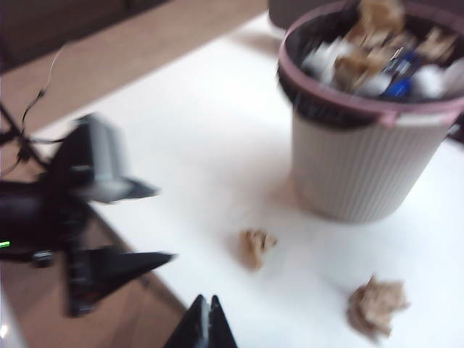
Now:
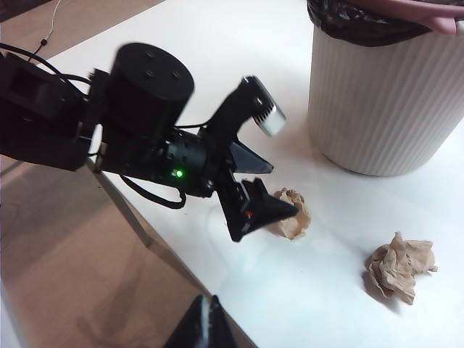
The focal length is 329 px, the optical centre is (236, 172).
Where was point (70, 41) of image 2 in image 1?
[67, 92]
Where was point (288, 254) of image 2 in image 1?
[281, 296]
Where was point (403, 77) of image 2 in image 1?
[364, 150]
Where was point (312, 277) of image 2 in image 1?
[304, 316]
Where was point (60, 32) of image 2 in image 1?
[57, 84]
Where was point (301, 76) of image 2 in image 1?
[285, 134]
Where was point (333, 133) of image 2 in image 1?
[314, 188]
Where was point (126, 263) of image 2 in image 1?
[125, 308]
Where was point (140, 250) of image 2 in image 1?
[138, 294]
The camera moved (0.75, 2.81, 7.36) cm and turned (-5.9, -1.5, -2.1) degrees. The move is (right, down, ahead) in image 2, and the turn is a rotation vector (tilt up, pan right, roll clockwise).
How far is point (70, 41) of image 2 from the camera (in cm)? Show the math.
Match in image 1: (67, 92)
Lens distortion: small
Corrected for the turn = (67, 92) rotated by (5.9, 1.5, 2.1) degrees = (76, 50)
Disparity in y = 50 - 41 = 9 px, too small to triangulate
Depth by eye ≈ 205.9 cm
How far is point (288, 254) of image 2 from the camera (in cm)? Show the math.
Match in image 1: (281, 296)
Lens distortion: small
Corrected for the turn = (281, 296) rotated by (5.9, 1.5, 2.1) degrees = (284, 261)
Disparity in y = 261 - 254 = 7 px, too small to triangulate
Depth by eye ≈ 40.9 cm
